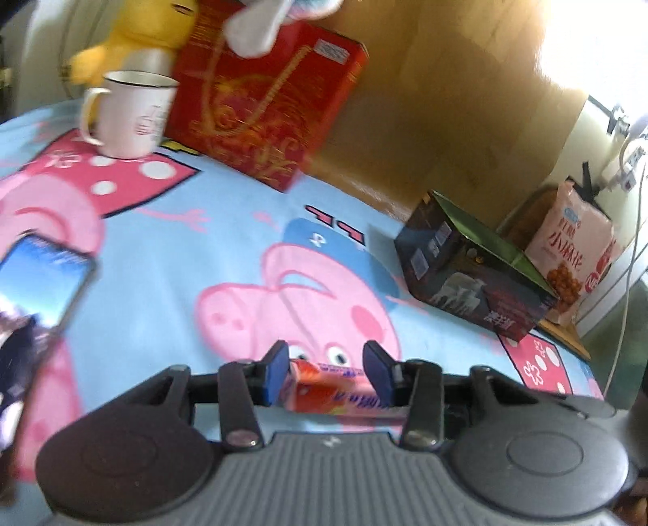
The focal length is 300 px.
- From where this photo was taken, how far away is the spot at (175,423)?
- about 0.060 metres
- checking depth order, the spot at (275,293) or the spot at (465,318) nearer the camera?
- the spot at (275,293)
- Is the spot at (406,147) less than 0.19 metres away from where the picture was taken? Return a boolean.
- false
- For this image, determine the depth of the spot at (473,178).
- about 0.434 metres
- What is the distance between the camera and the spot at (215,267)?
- about 0.204 metres
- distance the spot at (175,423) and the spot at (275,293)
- about 0.156 metres
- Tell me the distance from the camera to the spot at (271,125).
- about 0.296 metres
